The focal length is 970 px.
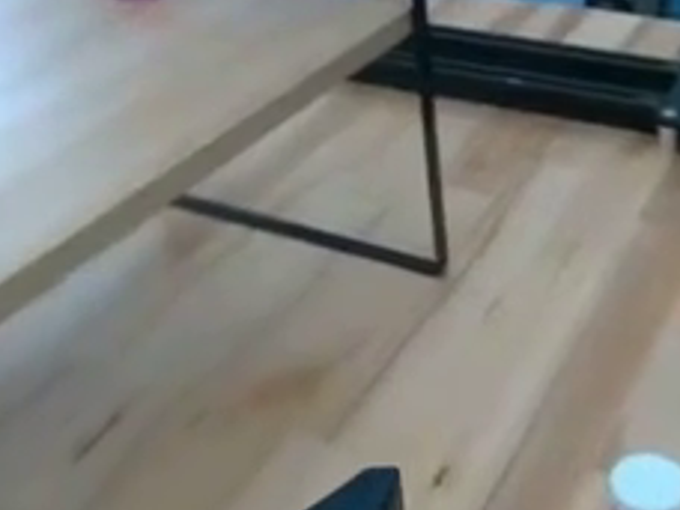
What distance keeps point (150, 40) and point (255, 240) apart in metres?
0.162

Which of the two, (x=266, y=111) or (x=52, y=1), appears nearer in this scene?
(x=266, y=111)

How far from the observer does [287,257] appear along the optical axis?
1.818 ft

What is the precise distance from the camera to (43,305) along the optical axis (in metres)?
0.544

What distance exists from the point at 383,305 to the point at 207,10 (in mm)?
164

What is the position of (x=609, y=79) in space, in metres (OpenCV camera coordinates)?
(0.189, -0.123, 0.666)

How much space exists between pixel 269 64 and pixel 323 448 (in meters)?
0.164

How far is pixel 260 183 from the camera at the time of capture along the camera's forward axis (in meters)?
0.626

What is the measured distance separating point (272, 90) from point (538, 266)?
200 mm

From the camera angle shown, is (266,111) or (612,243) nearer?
(266,111)

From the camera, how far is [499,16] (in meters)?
0.804

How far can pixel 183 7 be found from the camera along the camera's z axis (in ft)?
1.530

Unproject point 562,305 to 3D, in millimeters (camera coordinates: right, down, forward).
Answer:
(115, 26, 488)

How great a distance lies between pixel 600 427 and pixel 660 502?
11.5cm

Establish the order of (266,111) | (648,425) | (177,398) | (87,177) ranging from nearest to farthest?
(87,177)
(266,111)
(648,425)
(177,398)

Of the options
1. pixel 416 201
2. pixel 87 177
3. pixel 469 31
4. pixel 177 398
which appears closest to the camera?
pixel 87 177

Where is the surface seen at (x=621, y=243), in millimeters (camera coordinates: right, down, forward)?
(158, -7, 526)

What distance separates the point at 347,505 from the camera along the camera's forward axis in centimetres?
9.3

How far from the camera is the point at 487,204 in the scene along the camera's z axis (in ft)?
1.894

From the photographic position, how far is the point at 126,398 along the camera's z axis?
475 millimetres

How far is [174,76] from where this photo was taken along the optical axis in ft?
1.331

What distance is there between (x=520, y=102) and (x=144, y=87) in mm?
339

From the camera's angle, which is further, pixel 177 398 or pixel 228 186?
pixel 228 186
